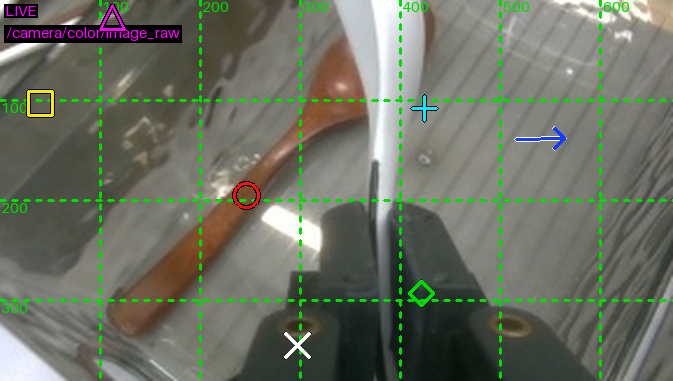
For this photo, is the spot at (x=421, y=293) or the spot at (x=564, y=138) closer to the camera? Pretty sure it's the spot at (x=421, y=293).
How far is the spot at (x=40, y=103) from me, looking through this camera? That's 6.3 in.
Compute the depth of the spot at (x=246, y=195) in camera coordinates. The spot at (x=246, y=195) sits about 8.2 in away.
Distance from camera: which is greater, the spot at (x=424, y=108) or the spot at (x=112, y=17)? The spot at (x=424, y=108), it's more distant.
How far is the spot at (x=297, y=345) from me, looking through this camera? 2.6 in or so.
